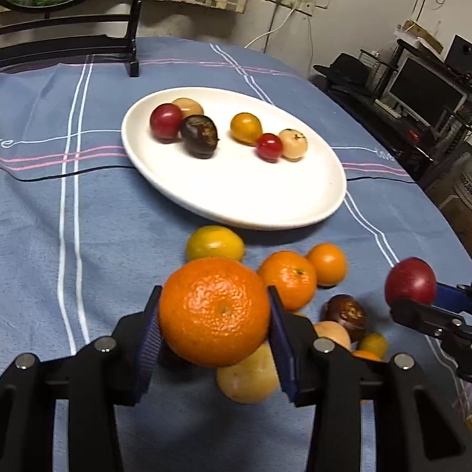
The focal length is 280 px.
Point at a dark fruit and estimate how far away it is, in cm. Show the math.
Location: (199, 135)
Edges: (191, 115), (209, 157)
Size in the image = √((209 - 191)² + (157 - 115)²) = 46 px
Actual size ≈ 4.8 cm
Distance from the camera = focal length · actual size / size in the image = 280 · 4.8 / 46 = 29.2 cm
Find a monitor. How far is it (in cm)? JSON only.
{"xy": [422, 92], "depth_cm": 103.4}
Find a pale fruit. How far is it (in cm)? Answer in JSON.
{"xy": [250, 381], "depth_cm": 13.3}
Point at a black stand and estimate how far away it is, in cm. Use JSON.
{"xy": [119, 47], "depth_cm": 44.0}
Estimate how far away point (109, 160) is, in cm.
26.2
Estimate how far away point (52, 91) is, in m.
0.34
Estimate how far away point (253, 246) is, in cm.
23.6
